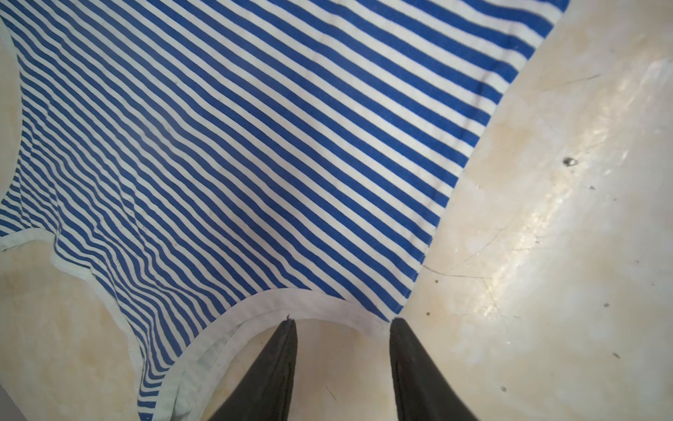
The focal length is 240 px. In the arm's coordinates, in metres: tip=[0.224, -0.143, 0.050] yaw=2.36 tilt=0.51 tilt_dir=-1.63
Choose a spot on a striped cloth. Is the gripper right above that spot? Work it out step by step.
Striped cloth: at (249, 142)
Spot straight below the gripper: (363, 291)
Offset right in the picture: about -0.075 m
Offset up in the picture: about 0.082 m
Picture right, in the arm's axes = (cos(yaw), sin(yaw)) = (cos(2.36), sin(2.36)) = (-0.710, 0.704)
Picture up, in the arm's axes = (-sin(yaw), cos(yaw)) = (-0.704, -0.710)
Move = offset right * picture right + offset up * picture up = -0.075 * (-0.710, 0.704) + 0.082 * (-0.704, -0.710) = (-0.004, -0.111) m
New position = tip + move = (0.224, -0.143) + (-0.004, -0.111) = (0.220, -0.254) m
Distance to move = sqrt((-0.004)^2 + (-0.111)^2) = 0.111 m
Lined up (within 0.02 m)? 0.111 >= 0.02, so no
